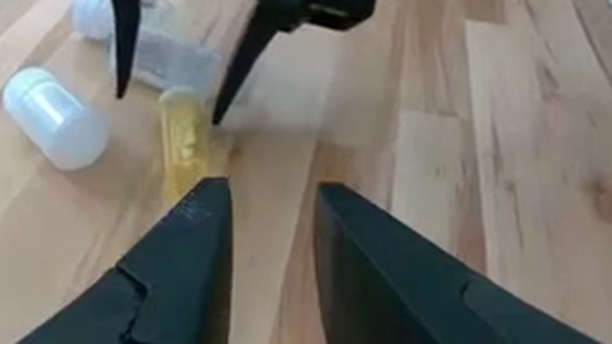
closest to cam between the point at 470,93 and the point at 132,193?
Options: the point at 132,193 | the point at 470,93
the point at 132,193
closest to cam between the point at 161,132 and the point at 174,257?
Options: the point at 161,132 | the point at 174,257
the point at 174,257
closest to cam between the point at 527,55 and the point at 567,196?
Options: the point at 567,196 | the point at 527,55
the point at 567,196
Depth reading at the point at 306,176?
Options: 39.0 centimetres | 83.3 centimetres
39.0 centimetres
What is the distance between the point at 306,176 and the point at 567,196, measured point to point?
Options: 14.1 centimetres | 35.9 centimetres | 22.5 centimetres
14.1 centimetres
